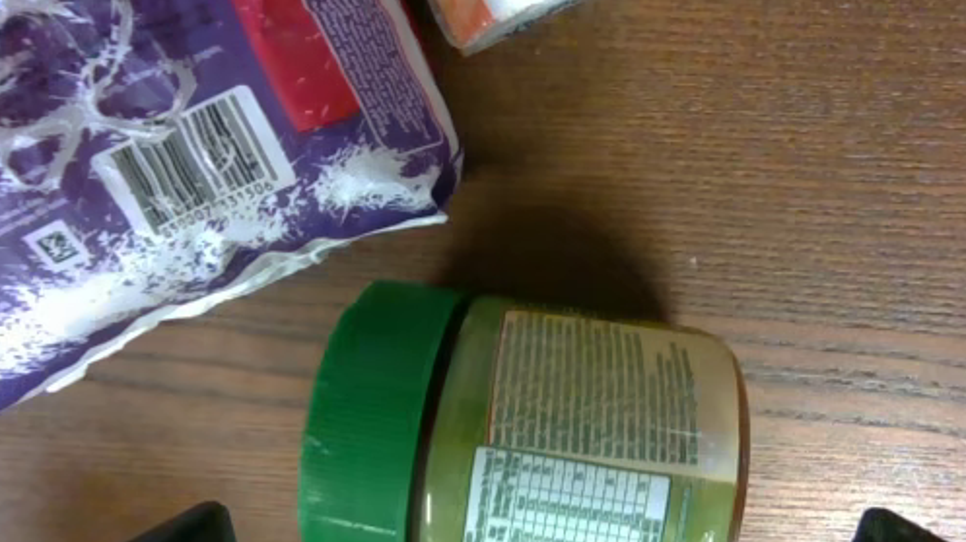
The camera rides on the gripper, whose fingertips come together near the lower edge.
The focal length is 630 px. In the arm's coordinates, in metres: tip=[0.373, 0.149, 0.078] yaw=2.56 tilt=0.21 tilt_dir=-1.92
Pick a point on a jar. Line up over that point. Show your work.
Jar: at (527, 463)
Spot straight below the gripper: (546, 474)
Offset right in the image ≈ -0.003 m
Offset up in the image ≈ 0.001 m
Image right, in the arm's axes = (cos(yaw), sin(yaw)) = (cos(2.56), sin(2.56)) = (-0.836, 0.549)
Image up, in the arm's axes = (-sin(yaw), cos(yaw)) = (-0.549, -0.836)
Move = offset right * image right + offset up * image up = -0.003 * (-0.836, 0.549) + 0.001 * (-0.549, -0.836) = (0.002, -0.002) m
Target = tip + move = (0.373, 0.149) + (0.002, -0.002) = (0.375, 0.147) m
Distance to move = sqrt(0.002^2 + (-0.002)^2) = 0.003 m
Lined up already (within 0.02 m)? 0.003 < 0.02, so yes
